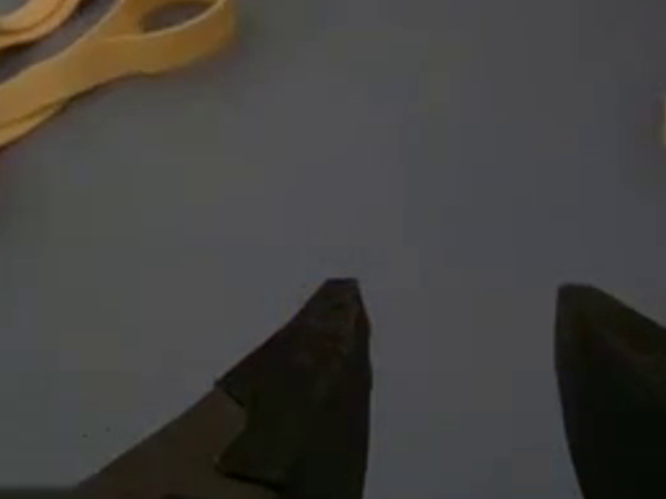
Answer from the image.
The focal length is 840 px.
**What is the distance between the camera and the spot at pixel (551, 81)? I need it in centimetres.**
27.6 centimetres

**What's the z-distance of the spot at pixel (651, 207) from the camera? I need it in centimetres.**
23.8 centimetres

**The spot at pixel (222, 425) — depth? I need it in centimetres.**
6.9 centimetres

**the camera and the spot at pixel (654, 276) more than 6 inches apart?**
Yes

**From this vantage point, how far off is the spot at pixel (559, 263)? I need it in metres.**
0.233 metres

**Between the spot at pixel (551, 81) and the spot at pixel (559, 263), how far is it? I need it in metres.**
0.076 metres

